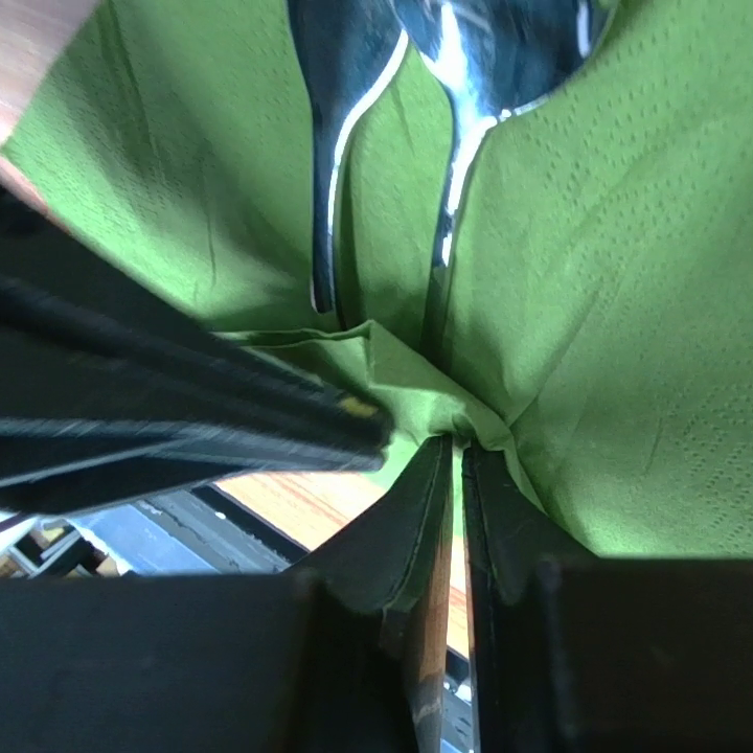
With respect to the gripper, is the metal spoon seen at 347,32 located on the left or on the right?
left
